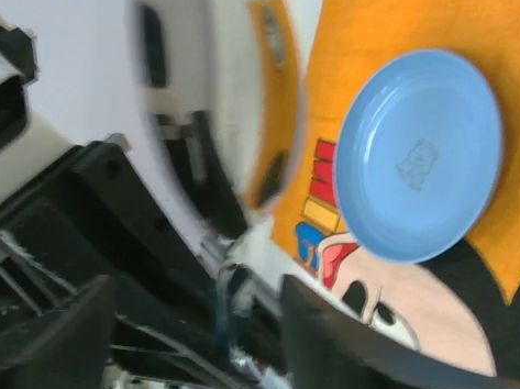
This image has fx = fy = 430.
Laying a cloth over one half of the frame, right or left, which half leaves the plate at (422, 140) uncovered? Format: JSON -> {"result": "left"}
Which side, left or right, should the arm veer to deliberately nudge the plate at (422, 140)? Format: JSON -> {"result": "right"}
